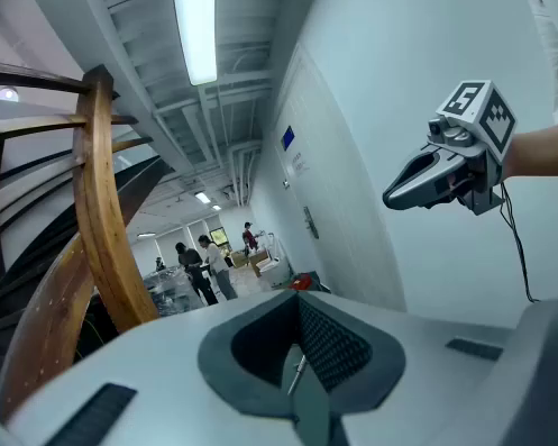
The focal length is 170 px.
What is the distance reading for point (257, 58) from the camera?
117.1 cm

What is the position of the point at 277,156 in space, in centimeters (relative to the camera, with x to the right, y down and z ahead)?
(-2.1, -77.2, 189.1)

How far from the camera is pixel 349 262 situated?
1.280 metres

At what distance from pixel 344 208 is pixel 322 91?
2.437ft

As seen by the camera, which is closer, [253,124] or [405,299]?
[405,299]

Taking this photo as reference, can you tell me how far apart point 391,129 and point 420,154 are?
530 millimetres

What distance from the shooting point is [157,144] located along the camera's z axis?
1559mm

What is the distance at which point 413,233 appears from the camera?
0.635 meters

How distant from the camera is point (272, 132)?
1764 mm

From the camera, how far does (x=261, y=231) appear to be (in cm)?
480.4

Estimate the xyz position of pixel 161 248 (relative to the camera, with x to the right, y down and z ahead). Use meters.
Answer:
(-3.534, 0.808, 4.631)

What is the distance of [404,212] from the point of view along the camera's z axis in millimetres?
647

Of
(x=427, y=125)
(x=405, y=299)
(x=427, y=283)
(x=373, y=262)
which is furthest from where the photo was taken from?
(x=373, y=262)

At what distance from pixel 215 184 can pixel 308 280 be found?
122.14 inches

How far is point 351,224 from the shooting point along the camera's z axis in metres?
1.063

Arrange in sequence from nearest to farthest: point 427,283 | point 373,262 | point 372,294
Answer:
point 427,283, point 373,262, point 372,294

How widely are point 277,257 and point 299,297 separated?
4.105m

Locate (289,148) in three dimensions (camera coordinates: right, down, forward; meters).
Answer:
(0.088, -0.706, 1.521)

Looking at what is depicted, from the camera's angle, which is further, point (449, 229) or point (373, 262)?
point (373, 262)

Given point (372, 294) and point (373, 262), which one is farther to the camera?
point (372, 294)

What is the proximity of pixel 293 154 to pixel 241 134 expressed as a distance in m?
1.151

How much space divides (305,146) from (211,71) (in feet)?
2.910

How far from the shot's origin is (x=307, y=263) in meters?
2.447
